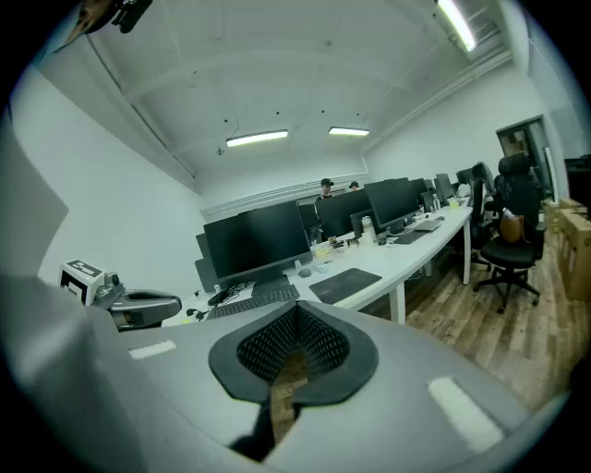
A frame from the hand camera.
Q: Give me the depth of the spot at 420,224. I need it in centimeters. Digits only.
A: 84.7
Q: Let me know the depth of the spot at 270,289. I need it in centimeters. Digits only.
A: 68.1
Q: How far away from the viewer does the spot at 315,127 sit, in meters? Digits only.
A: 3.168
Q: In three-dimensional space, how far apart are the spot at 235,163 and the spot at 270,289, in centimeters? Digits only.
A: 378.9
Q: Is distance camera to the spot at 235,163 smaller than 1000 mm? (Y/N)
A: N
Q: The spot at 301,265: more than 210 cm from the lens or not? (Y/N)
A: N
